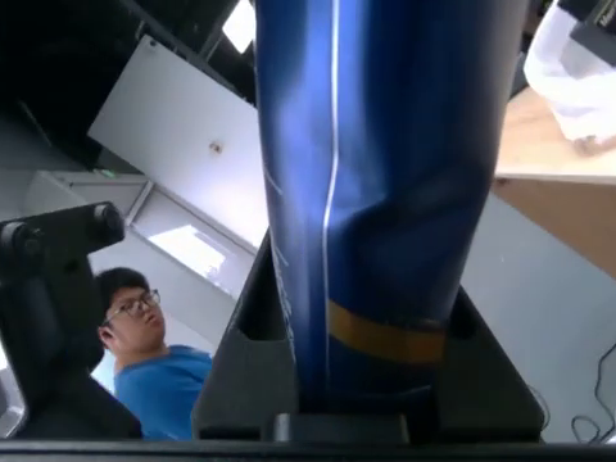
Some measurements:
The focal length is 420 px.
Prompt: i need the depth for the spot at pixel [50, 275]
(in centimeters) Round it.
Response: 20 centimeters.

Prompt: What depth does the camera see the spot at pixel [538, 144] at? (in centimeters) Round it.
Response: 69 centimeters.

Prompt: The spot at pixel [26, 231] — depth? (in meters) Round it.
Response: 0.18 meters.

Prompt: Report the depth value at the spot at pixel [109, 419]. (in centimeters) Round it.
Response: 23 centimeters.

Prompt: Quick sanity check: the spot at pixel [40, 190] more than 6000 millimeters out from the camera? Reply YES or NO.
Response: NO.

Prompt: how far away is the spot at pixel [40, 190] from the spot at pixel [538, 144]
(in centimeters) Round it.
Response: 262 centimeters.

